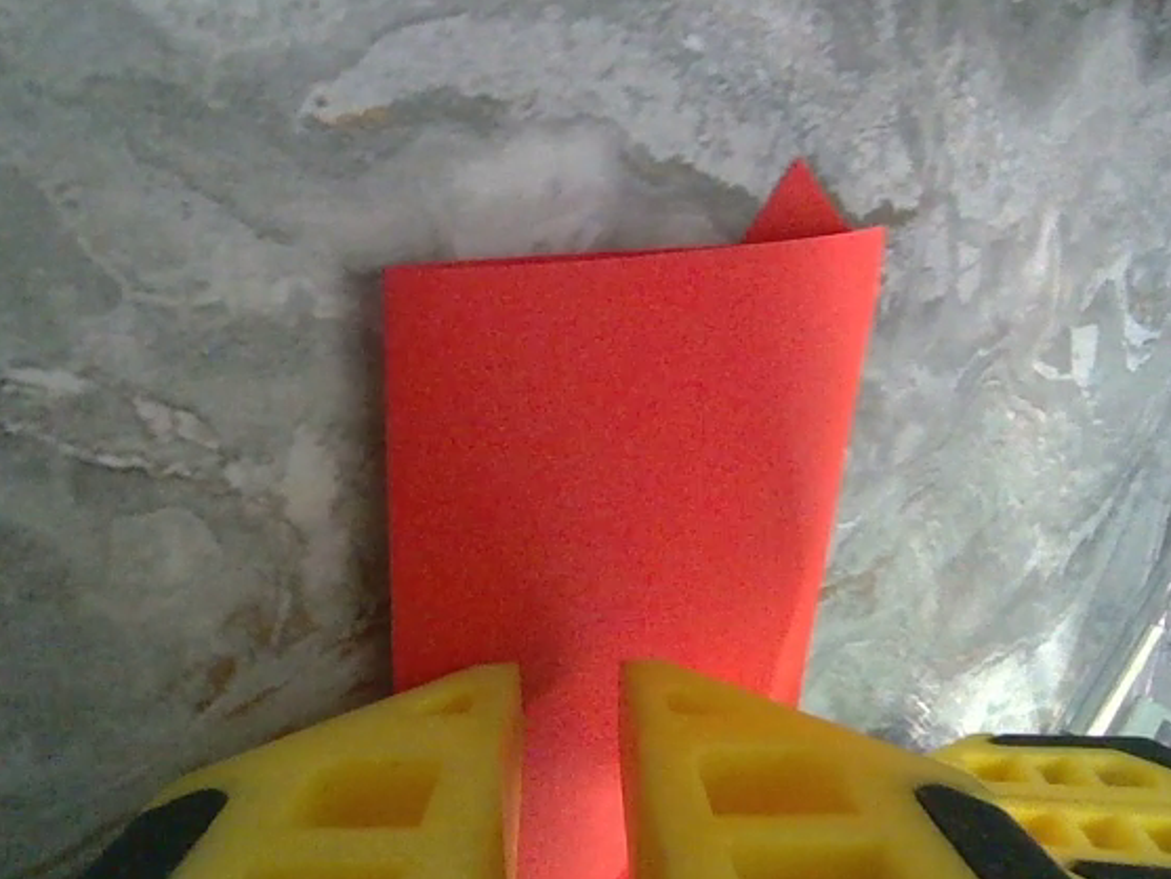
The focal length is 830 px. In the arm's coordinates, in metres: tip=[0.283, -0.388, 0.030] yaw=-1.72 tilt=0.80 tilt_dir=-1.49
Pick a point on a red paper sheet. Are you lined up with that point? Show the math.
Red paper sheet: at (617, 427)
Going straight down, the gripper lands at: (514, 673)
Gap right in the picture: about 0.017 m
Gap up in the picture: about 0.028 m
Picture right, in the arm's axes = (cos(yaw), sin(yaw)) = (cos(-1.72), sin(-1.72)) = (-0.149, -0.989)
Picture up, in the arm's axes = (-sin(yaw), cos(yaw)) = (0.989, -0.149)
Move = gap right * picture right + gap up * picture up = 0.017 * (-0.149, -0.989) + 0.028 * (0.989, -0.149) = (0.025, -0.021) m
Goal = tip + move = (0.283, -0.388) + (0.025, -0.021) = (0.308, -0.409) m
Distance to move = sqrt(0.025^2 + (-0.021)^2) = 0.033 m
Lined up (within 0.02 m)? 0.033 >= 0.02, so no
